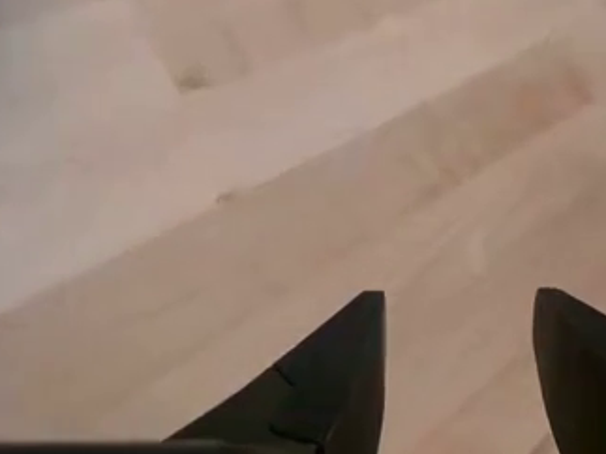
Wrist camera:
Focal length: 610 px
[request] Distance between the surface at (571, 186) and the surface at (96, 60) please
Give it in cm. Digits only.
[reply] 26.1
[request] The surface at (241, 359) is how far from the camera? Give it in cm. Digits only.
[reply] 24.9
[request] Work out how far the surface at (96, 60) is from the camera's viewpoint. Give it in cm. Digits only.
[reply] 24.6
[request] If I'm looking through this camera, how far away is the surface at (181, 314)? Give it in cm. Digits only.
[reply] 24.3
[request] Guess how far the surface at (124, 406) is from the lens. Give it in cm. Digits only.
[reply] 22.9
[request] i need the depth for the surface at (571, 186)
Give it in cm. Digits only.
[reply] 34.5
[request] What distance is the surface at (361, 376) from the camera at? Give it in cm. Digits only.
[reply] 7.9
